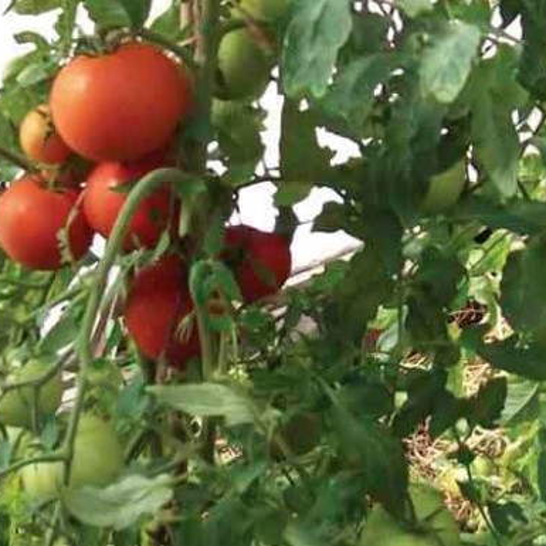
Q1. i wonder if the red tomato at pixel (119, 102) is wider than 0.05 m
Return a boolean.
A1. True

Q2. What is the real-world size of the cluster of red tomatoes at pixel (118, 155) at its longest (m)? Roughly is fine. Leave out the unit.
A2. 0.2

